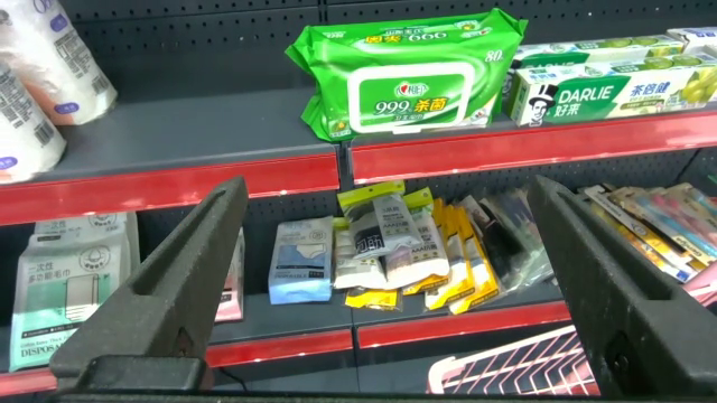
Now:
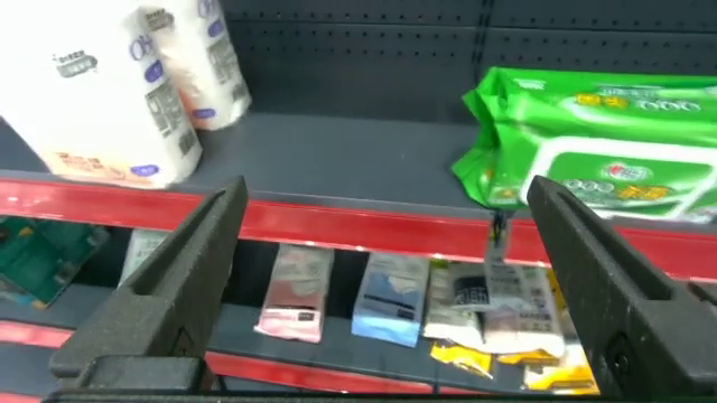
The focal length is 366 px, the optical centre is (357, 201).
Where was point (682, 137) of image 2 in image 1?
[438, 56]
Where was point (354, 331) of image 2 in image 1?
[273, 302]
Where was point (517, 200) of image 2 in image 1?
[351, 131]
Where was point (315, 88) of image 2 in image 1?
[179, 76]
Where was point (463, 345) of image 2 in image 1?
[371, 288]
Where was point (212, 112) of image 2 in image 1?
[75, 106]
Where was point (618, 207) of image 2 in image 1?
[421, 120]
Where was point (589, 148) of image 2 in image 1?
[381, 74]
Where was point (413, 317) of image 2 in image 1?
[324, 274]
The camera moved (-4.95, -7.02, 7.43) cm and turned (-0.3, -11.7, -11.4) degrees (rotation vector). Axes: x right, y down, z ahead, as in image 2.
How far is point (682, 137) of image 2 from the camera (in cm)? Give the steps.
Same point in image 1: (438, 56)
Lens distortion: small
Corrected for the turn = (438, 56) rotated by (0.3, 11.7, 11.4) degrees = (552, 70)
Parallax in x = 552 - 682 = -130 px
Pixels from centre = 552 - 357 = 195 px
Depth = (focal length * move right - pixels from centre * move ahead) / parallax = (366 * (-4.95) - 195 * 7.43) / (-130) = (-1811.7 - 1448.85) / (-130) = -3260.55 / (-130) = 25.1 cm
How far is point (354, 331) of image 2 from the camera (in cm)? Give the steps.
Same point in image 1: (273, 302)
Lens distortion: small
Corrected for the turn = (273, 302) rotated by (0.3, 11.7, 11.4) degrees = (331, 286)
Parallax in y = 286 - 331 = -45 px
Pixels from centre = 286 - 201 = 85 px
Depth = (focal length * move down - pixels from centre * move ahead) / parallax = (366 * (-7.02) - 85 * 7.43) / (-45) = (-2569.32 - 631.55) / (-45) = -3200.87 / (-45) = 71.1 cm
